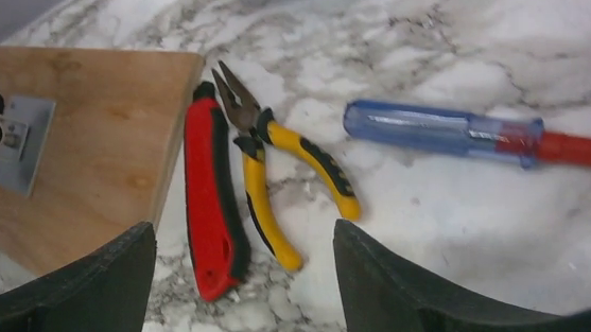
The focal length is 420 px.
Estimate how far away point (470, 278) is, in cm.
20.2
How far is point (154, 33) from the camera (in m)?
0.374
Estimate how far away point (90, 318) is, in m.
0.092
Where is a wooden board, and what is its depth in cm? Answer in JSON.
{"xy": [114, 140], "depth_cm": 35.5}
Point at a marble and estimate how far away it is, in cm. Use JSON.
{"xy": [470, 15], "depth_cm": 22.5}
